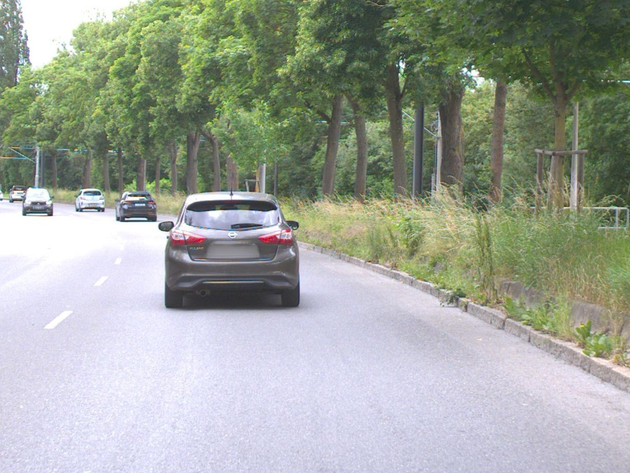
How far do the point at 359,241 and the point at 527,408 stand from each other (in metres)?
28.8

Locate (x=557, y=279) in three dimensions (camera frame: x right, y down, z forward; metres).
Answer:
(2.75, 0.48, 19.67)

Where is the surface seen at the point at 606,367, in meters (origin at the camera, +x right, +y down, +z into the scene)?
(2.45, 1.09, 14.54)

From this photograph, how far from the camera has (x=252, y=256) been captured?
70.8 ft

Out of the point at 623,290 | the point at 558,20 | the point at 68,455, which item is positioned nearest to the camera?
the point at 68,455

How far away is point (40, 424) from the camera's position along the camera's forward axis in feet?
37.3

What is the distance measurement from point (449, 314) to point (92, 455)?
1161cm

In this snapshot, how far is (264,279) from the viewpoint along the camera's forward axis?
2150cm

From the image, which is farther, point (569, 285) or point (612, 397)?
point (569, 285)

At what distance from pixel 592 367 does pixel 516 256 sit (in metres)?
7.66

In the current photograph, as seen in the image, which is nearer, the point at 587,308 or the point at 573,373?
the point at 573,373

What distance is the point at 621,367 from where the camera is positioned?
1399 cm

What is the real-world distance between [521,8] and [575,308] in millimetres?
3975

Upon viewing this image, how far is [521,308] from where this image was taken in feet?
62.8

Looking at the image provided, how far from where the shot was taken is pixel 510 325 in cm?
1966

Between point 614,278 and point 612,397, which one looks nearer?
point 612,397

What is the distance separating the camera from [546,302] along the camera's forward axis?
65.2 feet

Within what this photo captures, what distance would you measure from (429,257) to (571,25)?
1197 cm

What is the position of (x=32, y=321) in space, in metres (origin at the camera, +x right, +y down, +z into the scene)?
(-3.26, 0.97, 19.99)

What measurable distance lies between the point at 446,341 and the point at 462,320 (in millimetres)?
2756

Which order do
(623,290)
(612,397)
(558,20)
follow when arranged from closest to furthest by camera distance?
(612,397), (623,290), (558,20)

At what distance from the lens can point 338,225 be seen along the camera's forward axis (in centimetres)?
4854

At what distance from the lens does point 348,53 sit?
37948 mm
